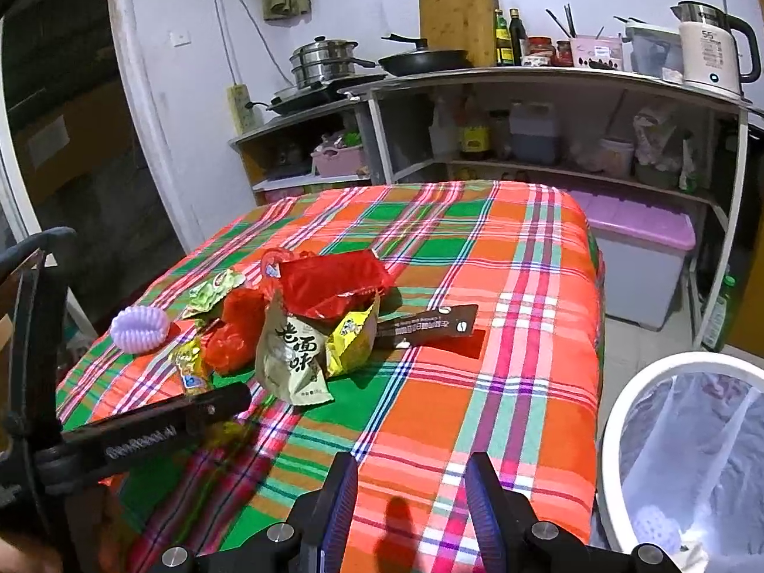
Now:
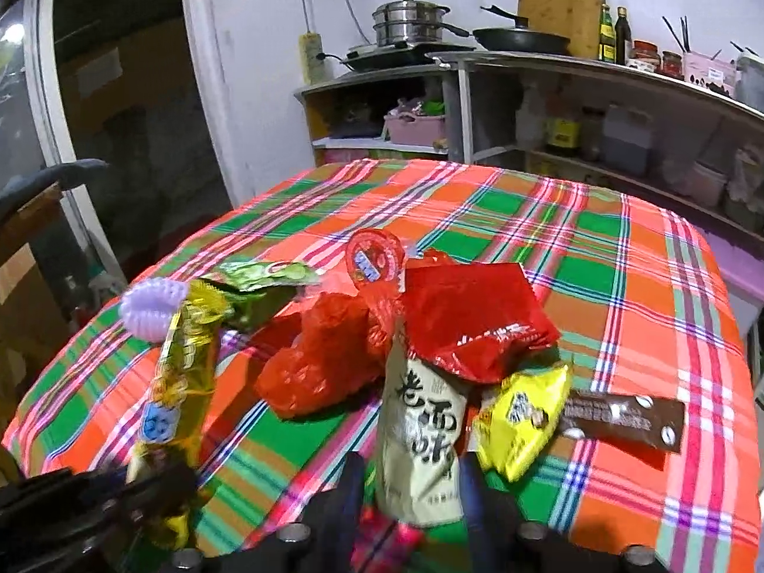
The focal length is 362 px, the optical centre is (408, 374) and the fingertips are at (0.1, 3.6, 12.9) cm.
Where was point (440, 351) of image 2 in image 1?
[307, 309]
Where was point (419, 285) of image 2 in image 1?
[290, 272]
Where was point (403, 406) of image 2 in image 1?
[283, 341]
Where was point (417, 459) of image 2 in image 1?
[292, 370]
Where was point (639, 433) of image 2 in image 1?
[441, 330]
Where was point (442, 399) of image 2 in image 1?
[308, 336]
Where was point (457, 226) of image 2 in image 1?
[348, 236]
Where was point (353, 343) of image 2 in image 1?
[256, 315]
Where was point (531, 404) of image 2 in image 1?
[355, 323]
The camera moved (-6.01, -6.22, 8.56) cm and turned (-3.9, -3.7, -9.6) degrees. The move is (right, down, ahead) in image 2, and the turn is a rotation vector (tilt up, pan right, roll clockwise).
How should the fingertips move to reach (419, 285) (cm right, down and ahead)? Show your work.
Same point in image 1: (290, 272)
Lens distortion: too large to triangulate
Depth by eye: about 15.6 cm
Right of the camera = (x - centre x) * depth / focal length = (419 - 408) * 15.6 / 362 = 0.5 cm
Down from the camera = (y - centre y) * depth / focal length = (285 - 374) * 15.6 / 362 = -3.8 cm
Offset = (right, down, depth) - fingertips = (0.5, -3.8, 15.6) - (0.1, 3.6, 12.9) = (0.4, -7.4, 2.7) cm
Between the fingers? no
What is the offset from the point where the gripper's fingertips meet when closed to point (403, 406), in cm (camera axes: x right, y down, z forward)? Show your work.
Same point in image 1: (283, 341)
Lens distortion: small
Corrected for the turn = (283, 341) rotated by (3.9, 3.7, 9.6) degrees = (317, 299)
Parallax in y = 299 - 406 = -107 px
Pixels from centre = 299 - 374 = -75 px
Depth = (focal length * move down - pixels from centre * move ahead) / parallax = (362 * (-6.22) - (-75) * 8.56) / (-107) = (-2251.64 - (-642)) / (-107) = -1609.64 / (-107) = 15.0 cm
Right of the camera = (x - centre x) * depth / focal length = (403 - 408) * 15.0 / 362 = -0.2 cm
Down from the camera = (y - centre y) * depth / focal length = (406 - 374) * 15.0 / 362 = 1.3 cm
Offset = (right, down, depth) - fingertips = (-0.2, 1.3, 15.0) - (0.1, 3.6, 12.9) = (-0.3, -2.3, 2.1) cm
Between the fingers? no
